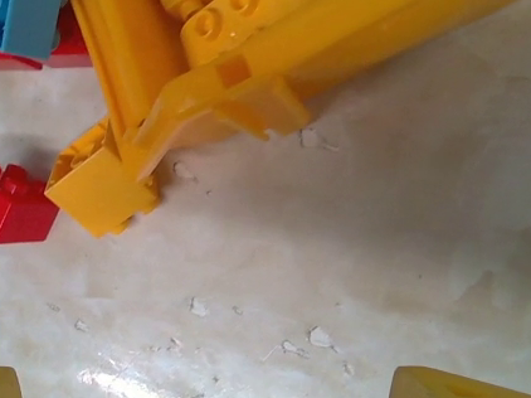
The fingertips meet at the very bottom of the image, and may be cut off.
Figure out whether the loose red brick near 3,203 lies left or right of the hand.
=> left
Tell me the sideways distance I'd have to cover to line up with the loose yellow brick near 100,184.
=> left by 3.8 cm
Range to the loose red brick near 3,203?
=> 19.2 cm
